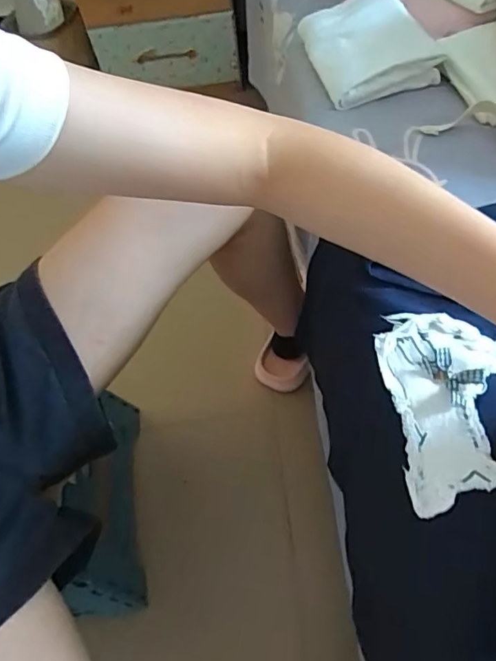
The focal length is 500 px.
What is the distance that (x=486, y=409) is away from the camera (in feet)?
1.057

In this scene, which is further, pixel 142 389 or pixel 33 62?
pixel 142 389

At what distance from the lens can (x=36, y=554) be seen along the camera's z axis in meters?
0.435

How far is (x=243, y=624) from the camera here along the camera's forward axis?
0.693 meters

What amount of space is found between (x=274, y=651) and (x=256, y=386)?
347mm

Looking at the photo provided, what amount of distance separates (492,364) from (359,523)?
26.2 centimetres

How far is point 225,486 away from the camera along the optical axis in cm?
79.0

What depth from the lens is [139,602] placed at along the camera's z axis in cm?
68.3

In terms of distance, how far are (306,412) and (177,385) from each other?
0.722ft

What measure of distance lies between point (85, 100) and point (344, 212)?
0.156m

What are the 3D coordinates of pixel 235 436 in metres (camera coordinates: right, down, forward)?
(-0.019, 0.165, 0.817)

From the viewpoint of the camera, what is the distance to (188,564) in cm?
74.4

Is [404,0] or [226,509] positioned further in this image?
[226,509]

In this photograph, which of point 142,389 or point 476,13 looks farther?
point 142,389

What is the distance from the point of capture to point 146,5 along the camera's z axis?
3.431ft

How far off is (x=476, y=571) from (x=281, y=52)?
62.7 centimetres

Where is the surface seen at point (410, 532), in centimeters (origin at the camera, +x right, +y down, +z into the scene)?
(15.8, 19.3, 50.4)

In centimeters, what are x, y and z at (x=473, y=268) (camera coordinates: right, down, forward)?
(12.3, -3.4, 26.7)

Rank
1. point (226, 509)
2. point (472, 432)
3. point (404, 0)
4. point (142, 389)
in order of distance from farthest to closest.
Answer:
1. point (142, 389)
2. point (226, 509)
3. point (404, 0)
4. point (472, 432)

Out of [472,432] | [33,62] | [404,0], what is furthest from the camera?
[404,0]

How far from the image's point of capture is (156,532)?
770mm

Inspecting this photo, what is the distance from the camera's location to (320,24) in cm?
54.4

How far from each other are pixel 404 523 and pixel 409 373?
225 mm
